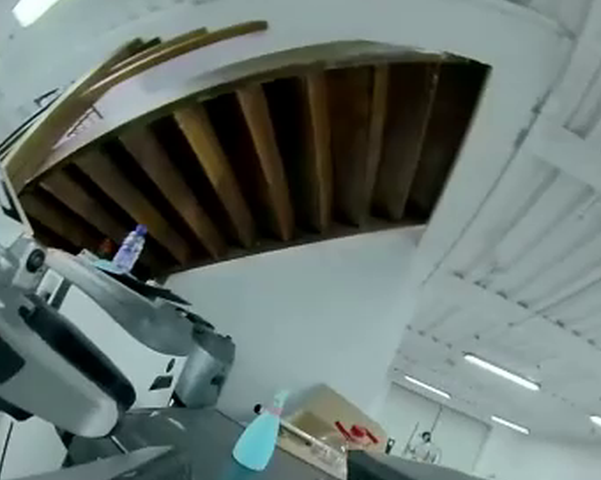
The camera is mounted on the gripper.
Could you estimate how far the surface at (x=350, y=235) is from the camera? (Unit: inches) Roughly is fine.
83 inches
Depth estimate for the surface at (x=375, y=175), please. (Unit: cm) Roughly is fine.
182 centimetres
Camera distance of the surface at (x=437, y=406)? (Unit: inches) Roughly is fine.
229 inches
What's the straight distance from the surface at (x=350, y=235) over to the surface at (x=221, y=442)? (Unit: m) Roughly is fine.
1.80 metres
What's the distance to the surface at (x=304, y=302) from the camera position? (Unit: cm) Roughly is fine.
192 centimetres
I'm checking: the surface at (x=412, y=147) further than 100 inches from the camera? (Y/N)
N
